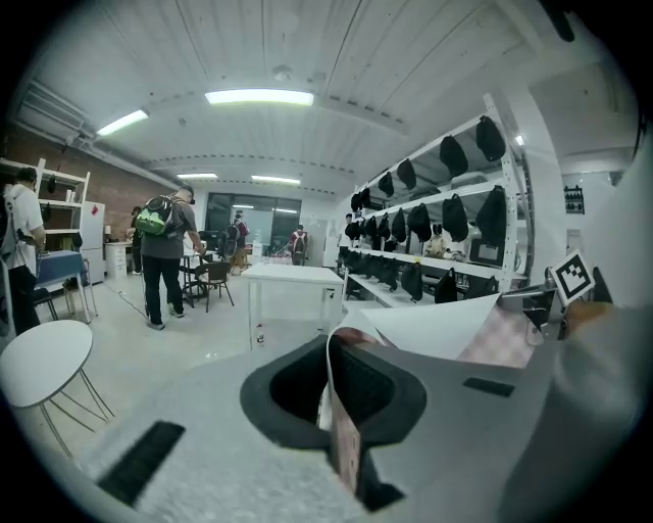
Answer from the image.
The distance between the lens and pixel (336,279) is 100.2 centimeters.
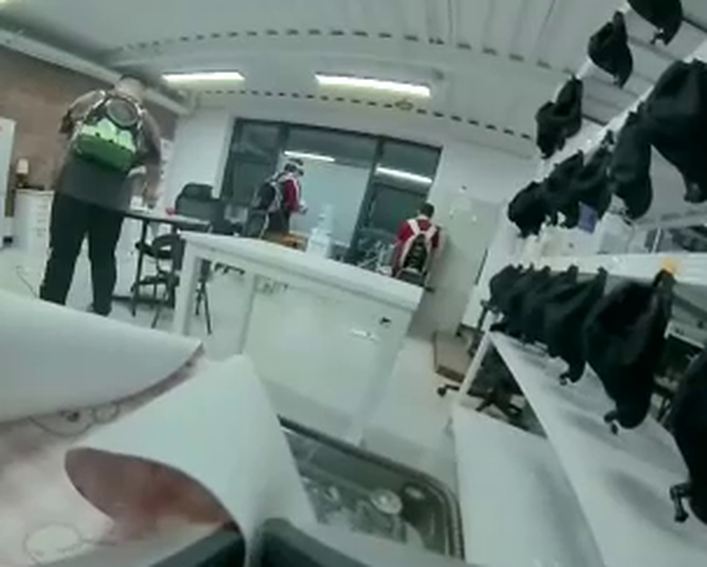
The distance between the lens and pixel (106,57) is 366.7 centimeters.
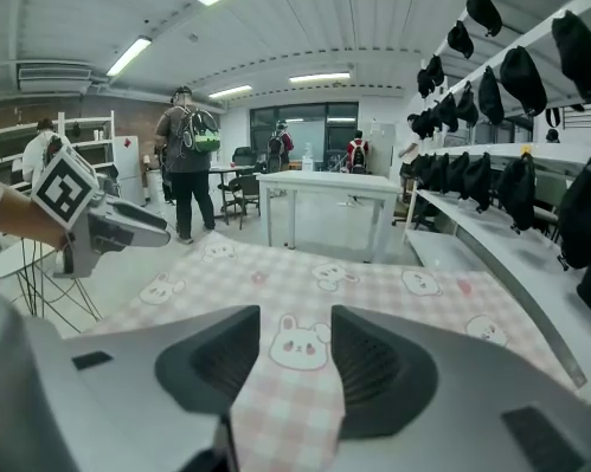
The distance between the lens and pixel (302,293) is 29.7 centimeters.
